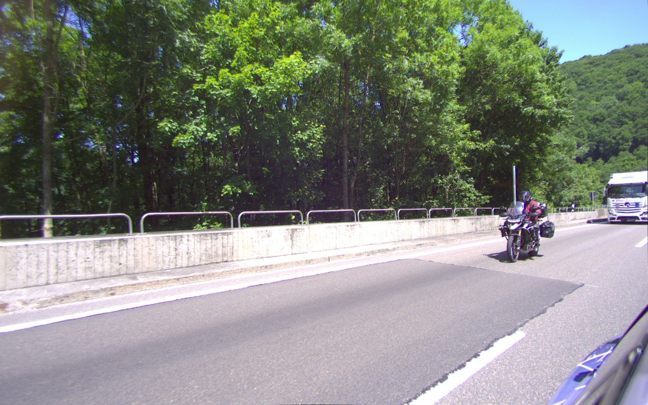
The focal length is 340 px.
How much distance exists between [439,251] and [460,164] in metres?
16.7

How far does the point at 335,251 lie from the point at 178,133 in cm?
548

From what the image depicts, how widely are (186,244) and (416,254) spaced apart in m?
6.10

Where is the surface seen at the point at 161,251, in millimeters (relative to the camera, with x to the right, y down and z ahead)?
(-3099, 1005, 6566)

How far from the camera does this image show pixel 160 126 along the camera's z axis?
9710 millimetres

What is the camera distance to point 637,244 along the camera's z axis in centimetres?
1178

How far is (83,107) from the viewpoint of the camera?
12456 millimetres

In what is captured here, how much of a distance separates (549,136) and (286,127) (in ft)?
104

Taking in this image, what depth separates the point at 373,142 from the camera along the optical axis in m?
20.3

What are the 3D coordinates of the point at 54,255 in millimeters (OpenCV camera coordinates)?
(-4339, 896, 5483)

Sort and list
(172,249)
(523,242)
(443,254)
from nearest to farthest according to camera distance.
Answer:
(172,249)
(523,242)
(443,254)

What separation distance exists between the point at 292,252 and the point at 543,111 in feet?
74.9

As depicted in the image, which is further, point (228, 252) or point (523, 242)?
point (523, 242)

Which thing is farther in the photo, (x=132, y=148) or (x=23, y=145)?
(x=132, y=148)

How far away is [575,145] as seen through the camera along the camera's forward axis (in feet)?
125

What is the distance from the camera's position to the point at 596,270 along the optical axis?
7210mm

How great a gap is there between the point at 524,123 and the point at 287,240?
2549cm

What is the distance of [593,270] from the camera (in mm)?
7261

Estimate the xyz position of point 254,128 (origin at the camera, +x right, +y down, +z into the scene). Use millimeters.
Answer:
(-2476, -2578, 12828)

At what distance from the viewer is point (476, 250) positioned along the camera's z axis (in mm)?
10320

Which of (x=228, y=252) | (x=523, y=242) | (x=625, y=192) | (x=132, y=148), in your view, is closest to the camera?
(x=228, y=252)

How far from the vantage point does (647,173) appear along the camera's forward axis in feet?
85.1

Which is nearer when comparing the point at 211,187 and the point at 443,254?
the point at 443,254
